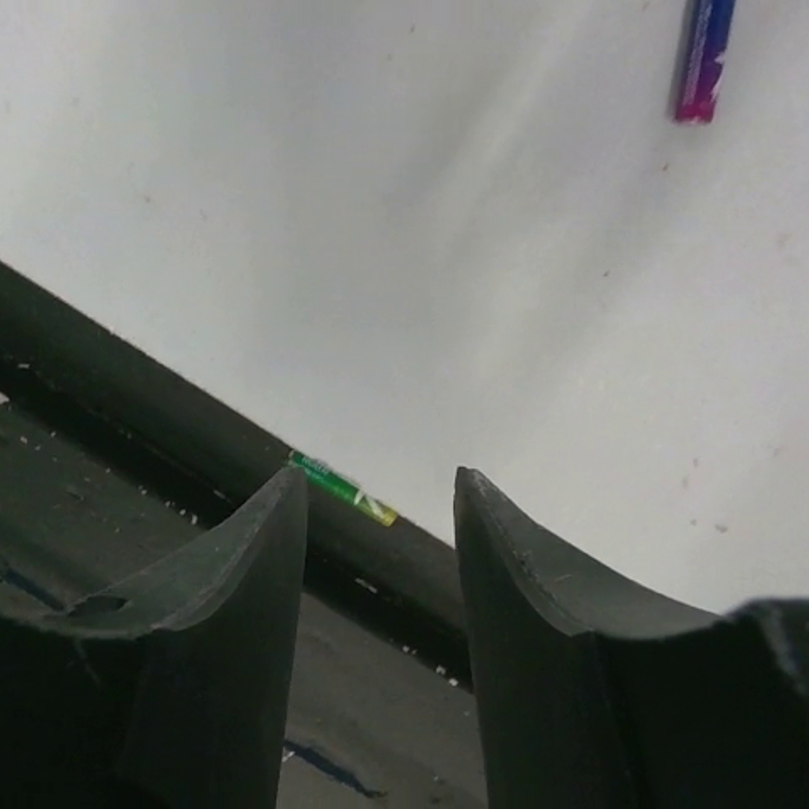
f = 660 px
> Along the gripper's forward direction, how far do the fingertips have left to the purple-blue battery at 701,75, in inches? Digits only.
4.1
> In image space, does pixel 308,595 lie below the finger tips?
yes
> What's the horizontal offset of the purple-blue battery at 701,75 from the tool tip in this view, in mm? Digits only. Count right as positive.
89
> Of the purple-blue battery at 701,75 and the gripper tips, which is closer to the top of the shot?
the purple-blue battery at 701,75
